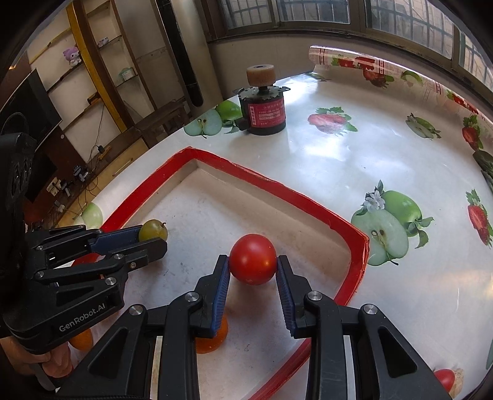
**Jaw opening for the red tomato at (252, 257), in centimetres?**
The red tomato at (252, 257): about 2.9 centimeters.

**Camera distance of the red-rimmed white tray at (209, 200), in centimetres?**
The depth is 18.4 centimeters.

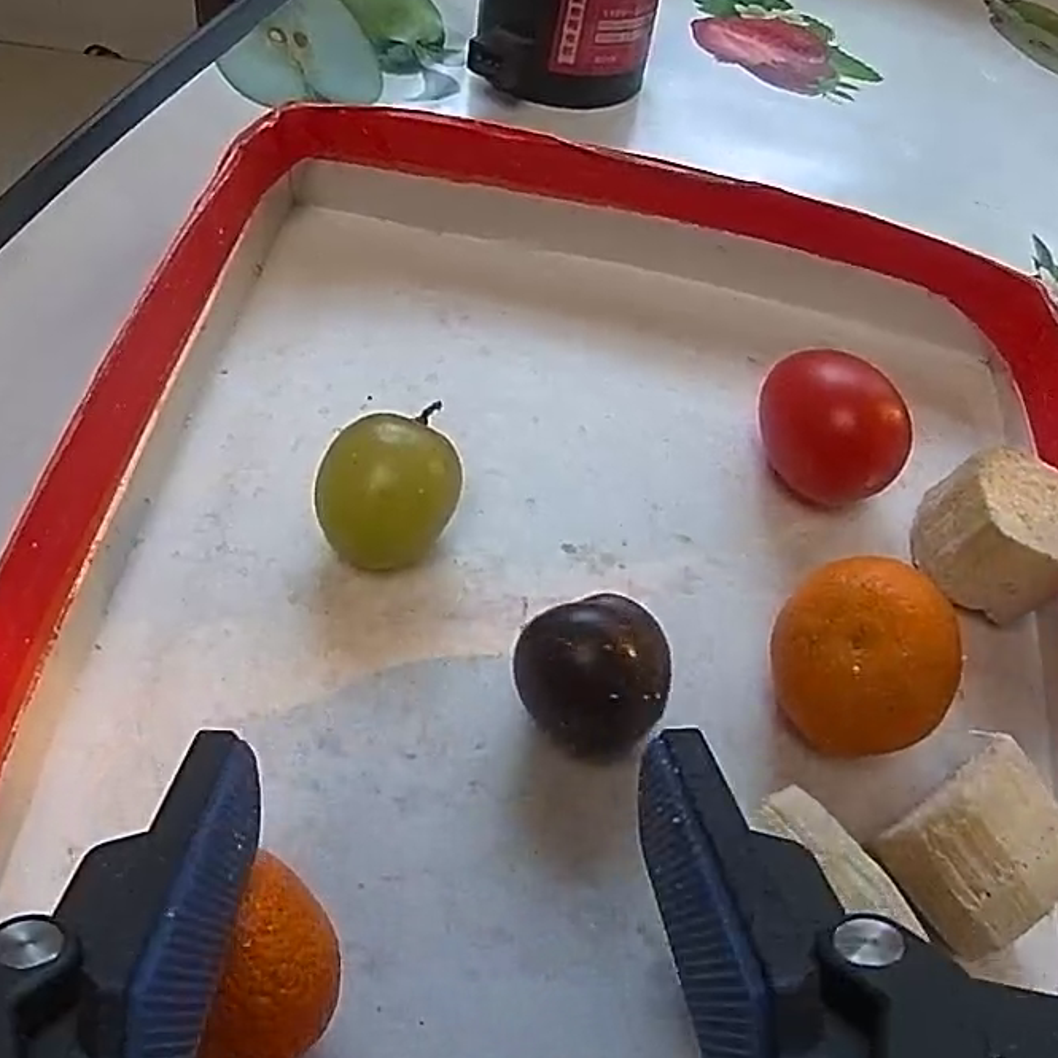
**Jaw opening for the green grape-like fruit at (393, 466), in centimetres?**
The green grape-like fruit at (393, 466): about 2.7 centimeters.

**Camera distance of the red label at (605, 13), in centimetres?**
The depth is 26.5 centimeters.

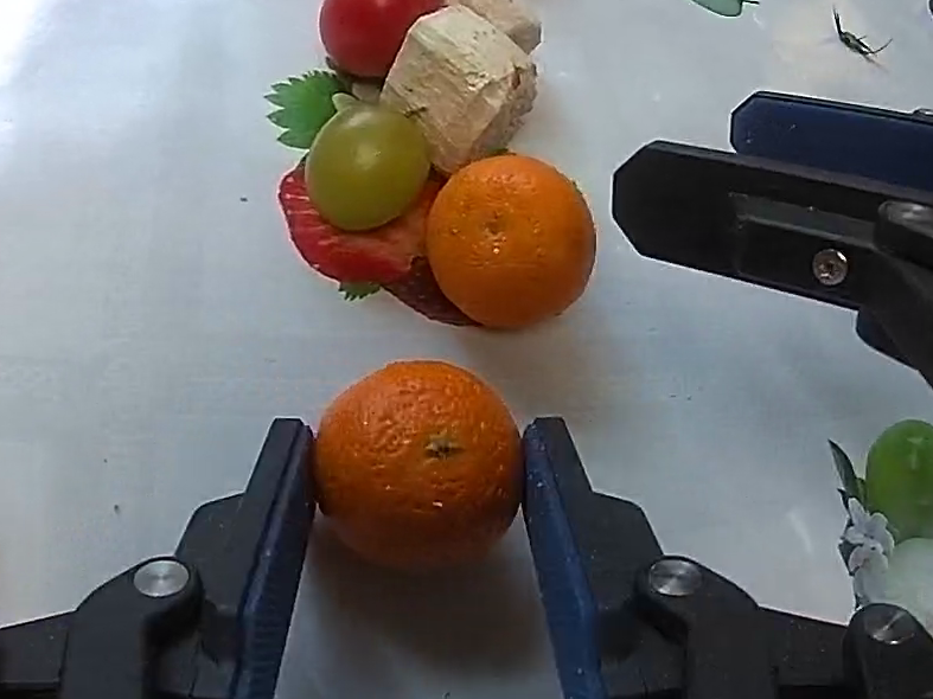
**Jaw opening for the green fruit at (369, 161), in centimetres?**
The green fruit at (369, 161): about 2.8 centimeters.

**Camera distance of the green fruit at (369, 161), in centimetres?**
The depth is 15.1 centimeters.

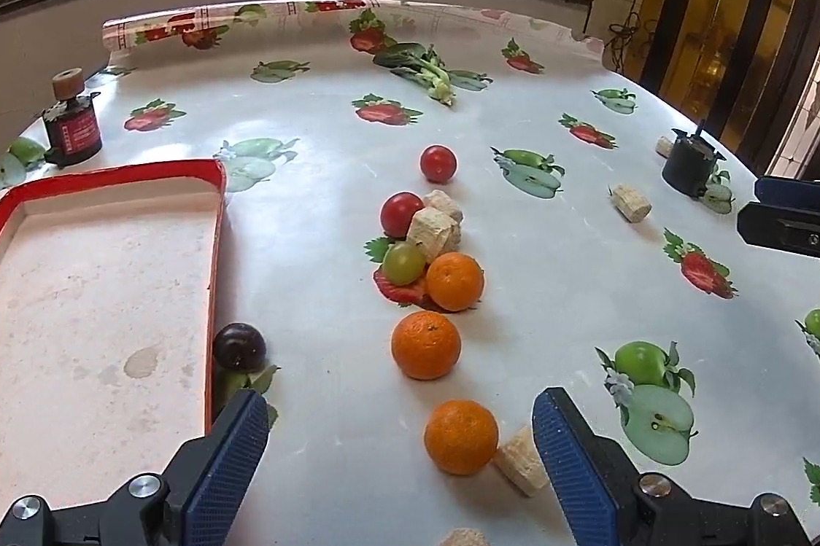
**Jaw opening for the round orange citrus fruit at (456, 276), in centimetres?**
The round orange citrus fruit at (456, 276): about 3.4 centimeters.

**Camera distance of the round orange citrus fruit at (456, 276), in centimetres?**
The depth is 26.3 centimeters.

